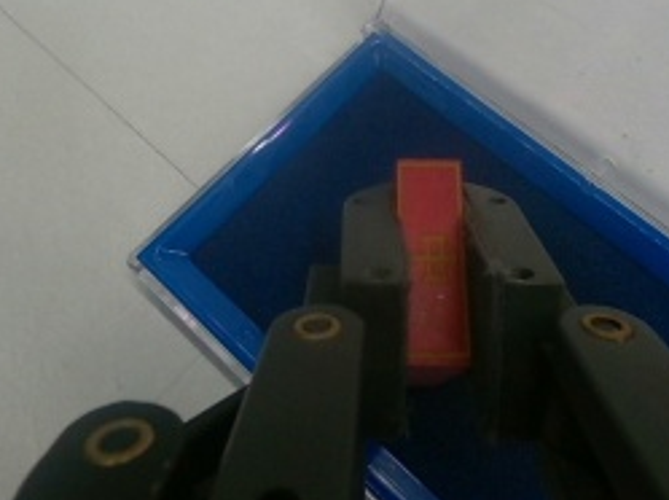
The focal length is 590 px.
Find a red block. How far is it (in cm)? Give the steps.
Pixel: (431, 264)
Opposite edges: (427, 161), (439, 381)
Size in pixels = sqrt((439 - 427)^2 + (381 - 161)^2) = 220 px
Physical size ≈ 3.6 cm
Depth = focal length * physical size / size in pixels = 590 * 3.6 / 220 = 9.7 cm
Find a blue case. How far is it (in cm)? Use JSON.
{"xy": [248, 224], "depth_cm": 13.4}
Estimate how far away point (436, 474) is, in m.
0.12
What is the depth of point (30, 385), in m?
0.14
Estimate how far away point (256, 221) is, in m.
0.13
